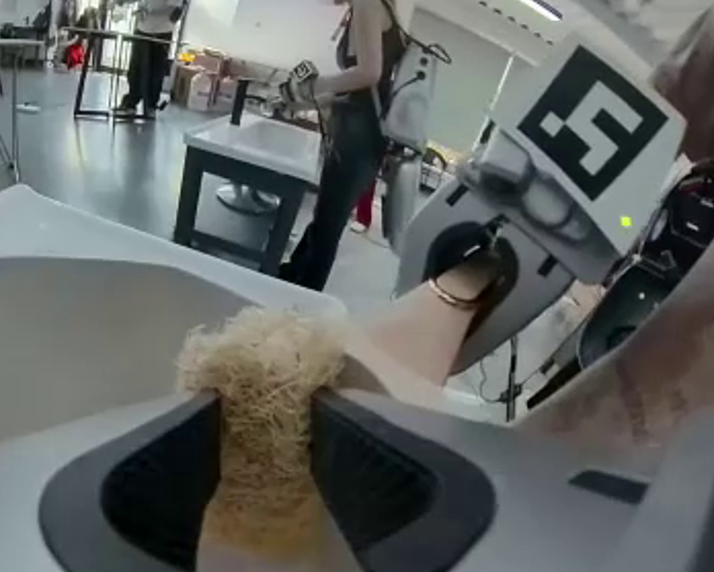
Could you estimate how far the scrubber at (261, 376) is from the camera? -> 101 mm
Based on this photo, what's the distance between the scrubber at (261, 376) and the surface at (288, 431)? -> 22 mm
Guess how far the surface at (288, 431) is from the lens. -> 104 mm
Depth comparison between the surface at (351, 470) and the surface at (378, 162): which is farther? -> the surface at (378, 162)
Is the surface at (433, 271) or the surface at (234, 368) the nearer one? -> the surface at (234, 368)
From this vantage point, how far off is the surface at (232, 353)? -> 100 mm
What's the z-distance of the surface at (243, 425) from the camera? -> 100 mm
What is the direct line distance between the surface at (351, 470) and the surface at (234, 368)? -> 49 mm
